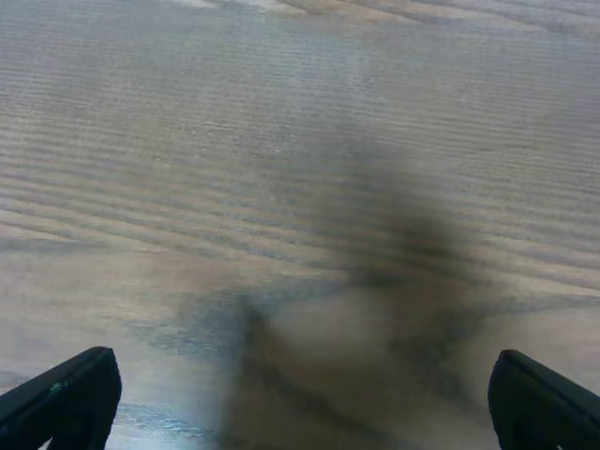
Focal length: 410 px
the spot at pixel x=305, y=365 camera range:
0.171 metres
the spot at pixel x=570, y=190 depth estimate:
0.207 metres
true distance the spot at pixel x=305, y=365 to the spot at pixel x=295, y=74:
0.168 metres
